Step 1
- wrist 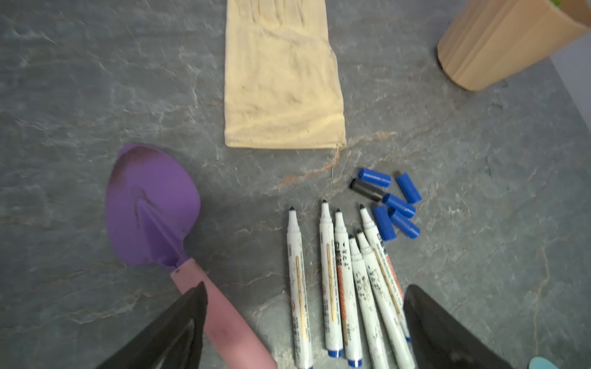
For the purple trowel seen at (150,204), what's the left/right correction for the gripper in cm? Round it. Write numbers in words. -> Eleven centimetres to the left.
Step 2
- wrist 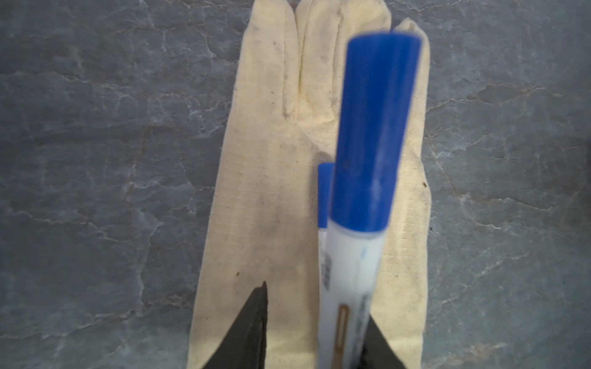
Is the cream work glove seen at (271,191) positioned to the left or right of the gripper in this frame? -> Left.
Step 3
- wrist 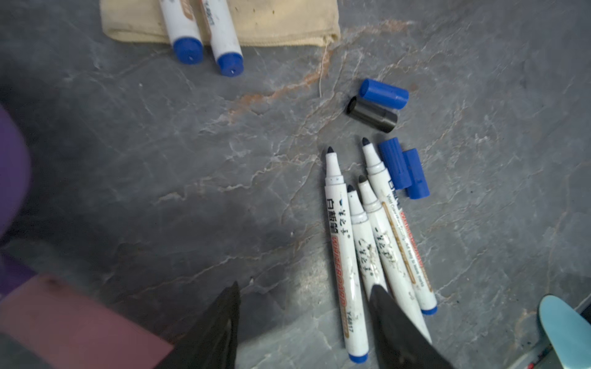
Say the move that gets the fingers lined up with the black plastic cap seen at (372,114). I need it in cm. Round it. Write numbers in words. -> Five centimetres to the right, six centimetres up.
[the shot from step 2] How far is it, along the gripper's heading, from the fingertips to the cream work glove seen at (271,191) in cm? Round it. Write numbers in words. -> Four centimetres.
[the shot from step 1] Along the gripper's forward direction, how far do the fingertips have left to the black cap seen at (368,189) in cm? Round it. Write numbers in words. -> Thirteen centimetres.
